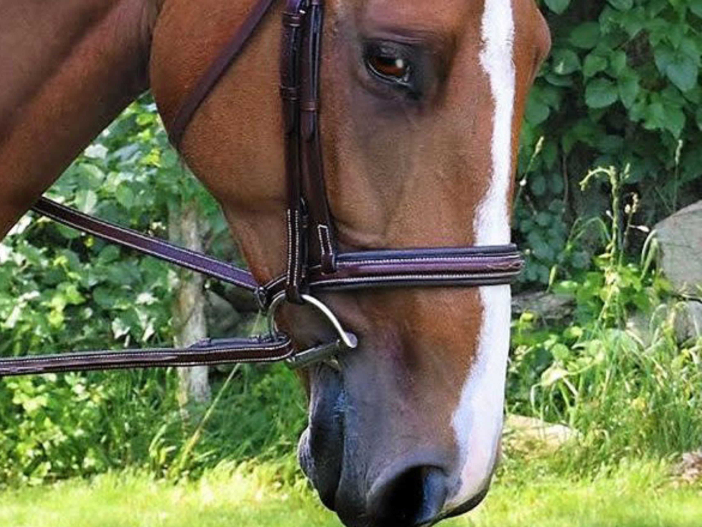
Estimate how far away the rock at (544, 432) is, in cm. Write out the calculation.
Endpoints: (503, 430), (575, 441)
Physical size ~ 29.0 cm
Size in pixels = sqrt((575 - 503)**2 + (441 - 430)**2) = 73 px
Focal length ~ 1370 px
Depth = focal length * physical size / size in pixels = 1370 * 29.0 / 73 = 544.2 cm
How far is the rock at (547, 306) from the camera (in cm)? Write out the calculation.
Endpoints: (512, 302), (573, 308)
Physical size ~ 27.5 cm
Size in pixels = sqrt((573 - 512)**2 + (308 - 302)**2) = 61 px
Depth = focal length * physical size / size in pixels = 1370 * 27.5 / 61 = 617.6 cm
